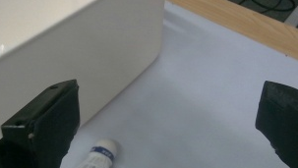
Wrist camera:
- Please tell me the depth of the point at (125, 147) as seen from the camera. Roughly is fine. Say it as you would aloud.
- Nine inches
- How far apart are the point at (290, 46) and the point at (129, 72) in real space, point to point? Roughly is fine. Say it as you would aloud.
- Eleven inches
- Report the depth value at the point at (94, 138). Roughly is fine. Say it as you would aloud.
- Ten inches
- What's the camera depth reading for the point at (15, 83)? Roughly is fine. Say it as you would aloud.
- Five inches
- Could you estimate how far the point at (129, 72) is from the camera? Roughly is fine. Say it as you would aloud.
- Ten inches
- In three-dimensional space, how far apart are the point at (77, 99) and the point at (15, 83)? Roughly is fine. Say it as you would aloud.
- Three inches
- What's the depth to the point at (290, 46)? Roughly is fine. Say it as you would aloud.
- Fourteen inches
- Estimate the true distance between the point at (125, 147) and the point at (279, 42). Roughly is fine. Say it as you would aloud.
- Twelve inches
